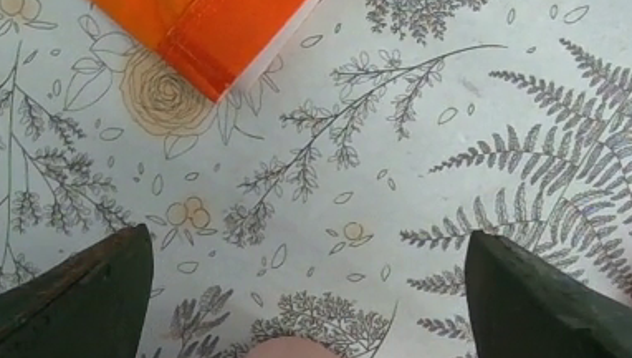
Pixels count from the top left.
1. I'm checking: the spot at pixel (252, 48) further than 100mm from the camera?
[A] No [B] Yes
B
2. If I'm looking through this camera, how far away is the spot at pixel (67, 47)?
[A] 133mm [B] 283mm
B
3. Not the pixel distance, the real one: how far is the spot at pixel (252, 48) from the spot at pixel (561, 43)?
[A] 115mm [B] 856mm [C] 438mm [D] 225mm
A
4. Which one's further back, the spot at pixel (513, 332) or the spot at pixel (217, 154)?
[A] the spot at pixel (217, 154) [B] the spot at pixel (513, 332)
A
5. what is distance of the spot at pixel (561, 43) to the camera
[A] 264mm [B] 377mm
A
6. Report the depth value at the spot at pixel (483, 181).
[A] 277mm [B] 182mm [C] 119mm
A
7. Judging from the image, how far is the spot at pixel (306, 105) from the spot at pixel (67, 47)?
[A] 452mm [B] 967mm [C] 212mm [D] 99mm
D
